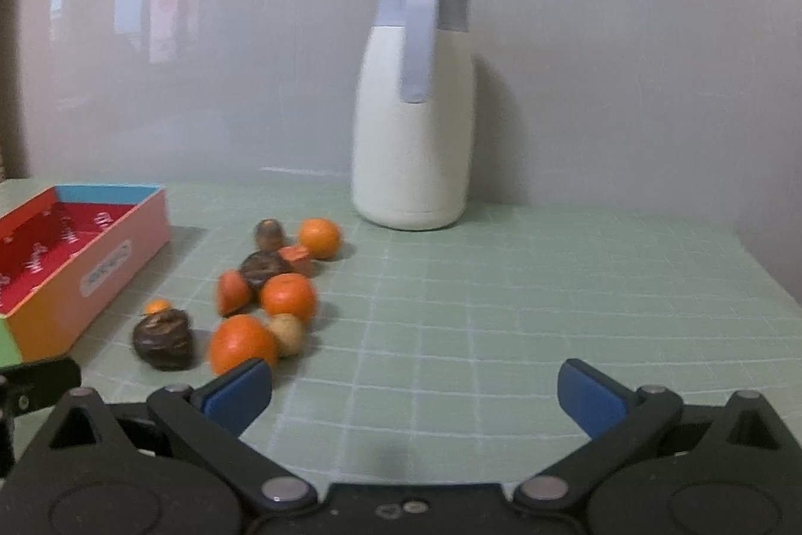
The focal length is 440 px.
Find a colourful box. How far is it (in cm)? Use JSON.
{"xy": [41, 271], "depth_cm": 32.4}
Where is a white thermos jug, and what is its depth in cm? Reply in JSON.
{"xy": [415, 84], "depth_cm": 35.9}
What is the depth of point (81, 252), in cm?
25.9
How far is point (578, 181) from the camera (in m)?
0.567
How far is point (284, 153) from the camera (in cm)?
58.1
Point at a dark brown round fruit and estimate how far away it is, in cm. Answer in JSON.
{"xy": [162, 338], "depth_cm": 24.4}
